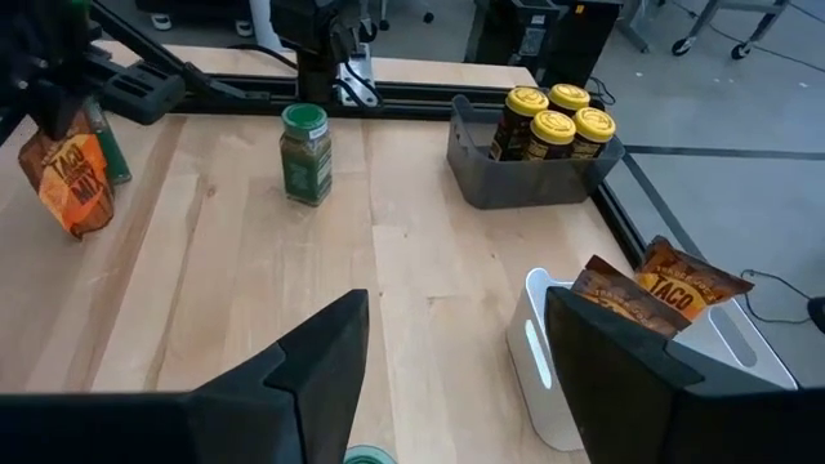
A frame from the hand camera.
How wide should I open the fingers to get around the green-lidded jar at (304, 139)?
2 in
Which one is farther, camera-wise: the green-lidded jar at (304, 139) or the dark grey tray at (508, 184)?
The dark grey tray
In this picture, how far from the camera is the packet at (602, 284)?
13 in
